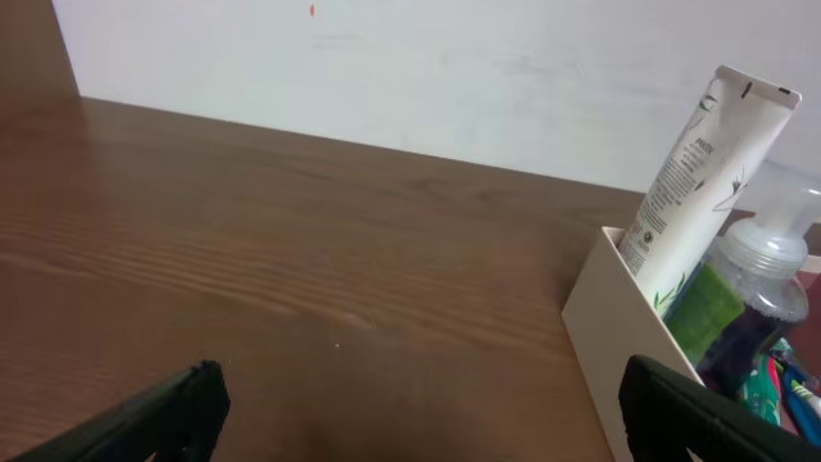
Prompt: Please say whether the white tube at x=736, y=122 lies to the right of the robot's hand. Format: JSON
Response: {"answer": true}

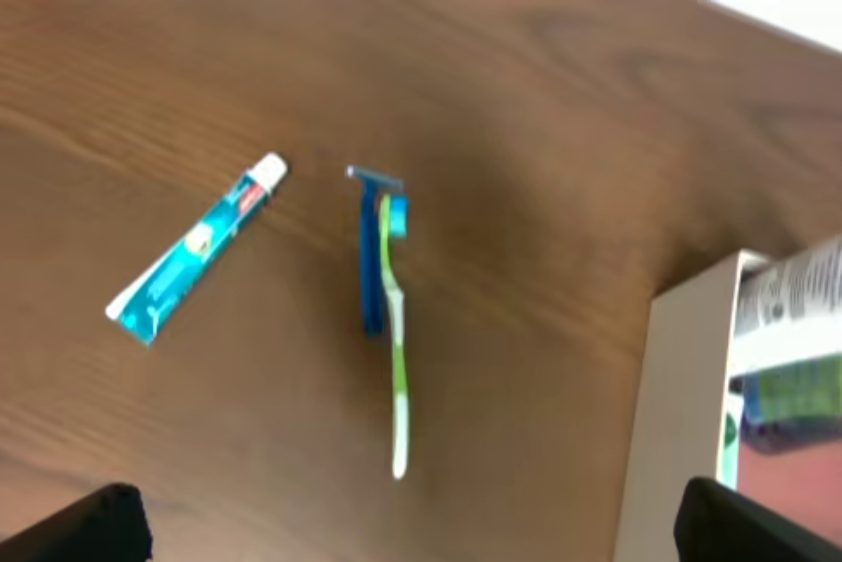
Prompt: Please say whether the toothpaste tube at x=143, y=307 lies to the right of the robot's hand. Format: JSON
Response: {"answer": false}

